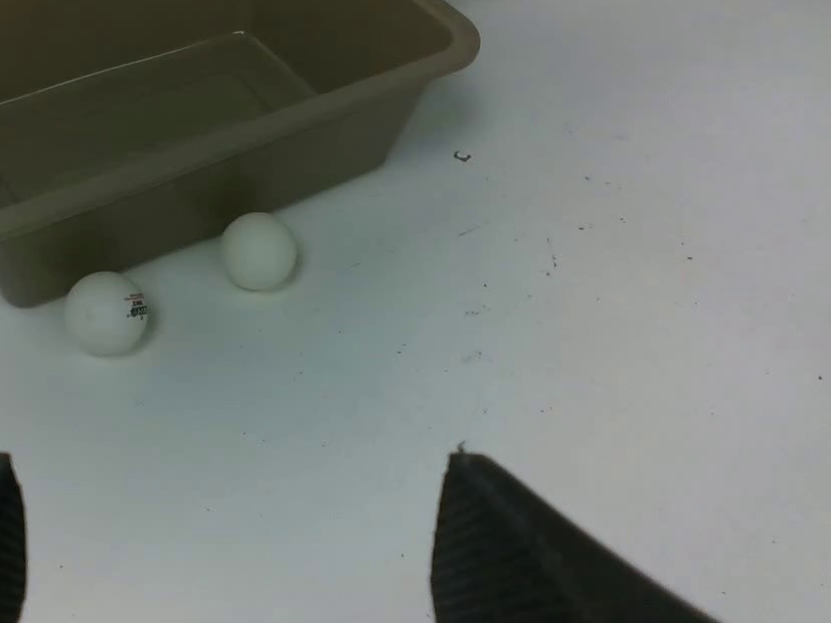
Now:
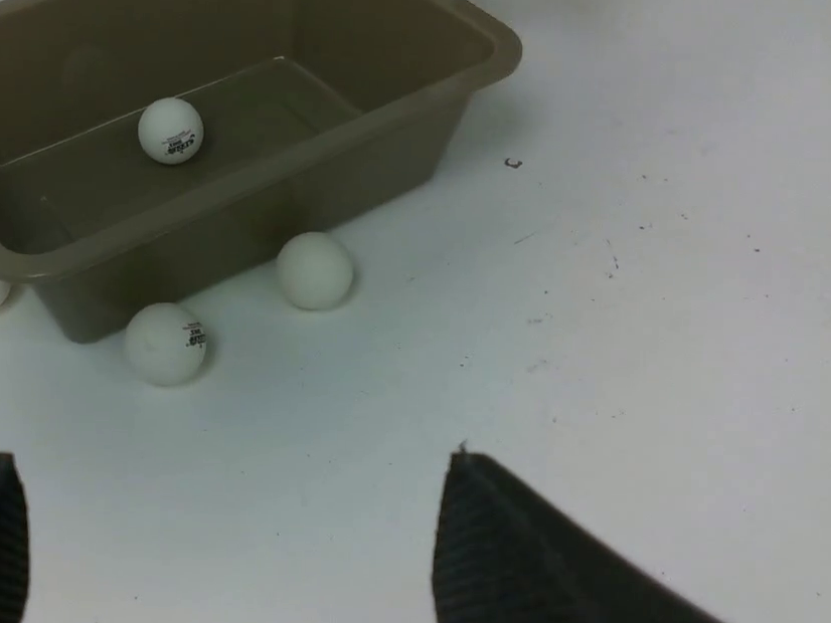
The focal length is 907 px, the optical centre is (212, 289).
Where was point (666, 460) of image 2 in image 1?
[588, 456]
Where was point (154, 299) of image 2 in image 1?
[97, 268]
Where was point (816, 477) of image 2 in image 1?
[728, 480]
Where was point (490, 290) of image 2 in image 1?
[431, 280]
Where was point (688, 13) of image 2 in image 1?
[641, 21]
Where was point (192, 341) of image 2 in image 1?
[133, 312]
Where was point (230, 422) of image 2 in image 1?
[167, 396]
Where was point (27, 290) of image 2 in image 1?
out of view
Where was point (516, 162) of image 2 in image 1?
[465, 155]
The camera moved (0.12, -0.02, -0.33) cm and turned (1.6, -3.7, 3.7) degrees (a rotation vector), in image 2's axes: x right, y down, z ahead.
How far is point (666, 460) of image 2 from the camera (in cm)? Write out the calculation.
Same point in image 1: (588, 456)
Lens distortion: small
Corrected for the turn = (588, 456) rotated by (-1.6, 3.7, -3.7) degrees = (672, 460)
Shift in x = 672 - 666 = 6 px, too small to triangulate
Depth ~ 41.3 cm
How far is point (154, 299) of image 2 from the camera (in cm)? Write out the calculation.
Same point in image 1: (97, 268)
Lens distortion: small
Corrected for the turn = (97, 268) rotated by (-1.6, 3.7, -3.7) degrees = (156, 299)
Shift in x = 156 - 154 = 2 px, too small to triangulate
Depth ~ 47.3 cm
